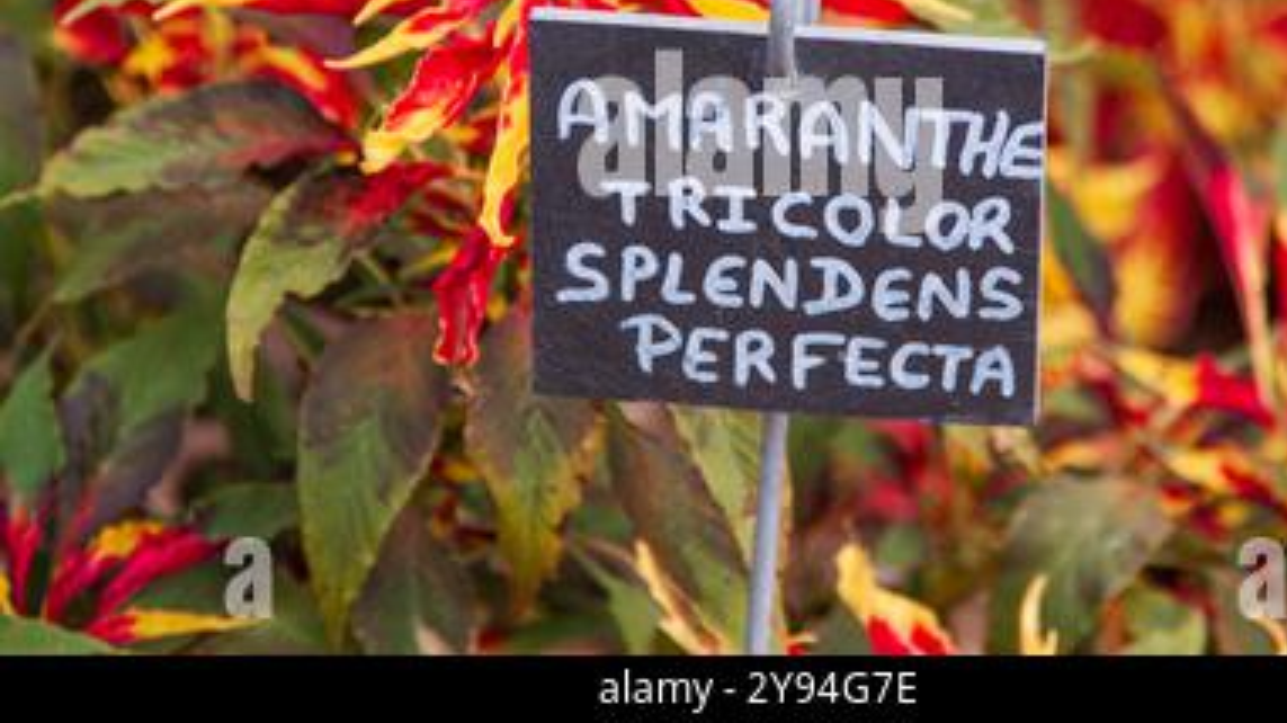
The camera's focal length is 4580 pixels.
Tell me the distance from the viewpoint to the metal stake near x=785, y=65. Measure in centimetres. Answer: 91.9cm
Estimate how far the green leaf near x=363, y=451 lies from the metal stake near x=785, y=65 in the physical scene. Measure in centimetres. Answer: 14.6cm
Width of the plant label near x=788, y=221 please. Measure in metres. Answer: 0.105m
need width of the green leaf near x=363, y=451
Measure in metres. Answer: 0.028m
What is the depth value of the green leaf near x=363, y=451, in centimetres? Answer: 99.7cm
